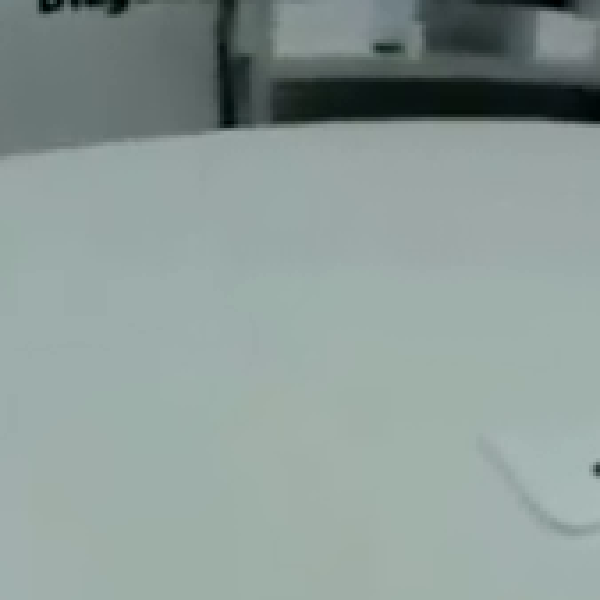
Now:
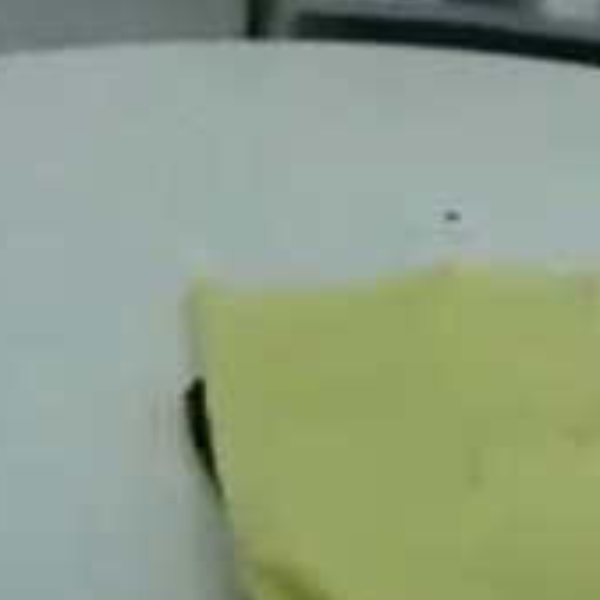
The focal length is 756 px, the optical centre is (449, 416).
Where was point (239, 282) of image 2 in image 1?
out of view
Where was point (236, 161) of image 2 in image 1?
[225, 368]
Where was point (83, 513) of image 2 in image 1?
out of view
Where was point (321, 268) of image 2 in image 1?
out of view
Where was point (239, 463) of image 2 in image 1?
out of view
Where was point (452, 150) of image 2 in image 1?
[539, 300]
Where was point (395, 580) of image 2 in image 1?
out of view
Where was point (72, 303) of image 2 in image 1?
out of view
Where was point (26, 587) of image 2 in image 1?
out of view
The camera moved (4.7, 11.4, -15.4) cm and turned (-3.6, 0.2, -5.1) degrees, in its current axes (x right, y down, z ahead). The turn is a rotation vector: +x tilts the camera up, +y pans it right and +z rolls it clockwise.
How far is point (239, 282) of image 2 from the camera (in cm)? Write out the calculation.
In image 1: out of view, so can't triangulate
Depth ≈ 31.1 cm
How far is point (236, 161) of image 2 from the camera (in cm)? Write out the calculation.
In image 1: (225, 368)
Lens distortion: too large to triangulate
Depth ≈ 43.8 cm
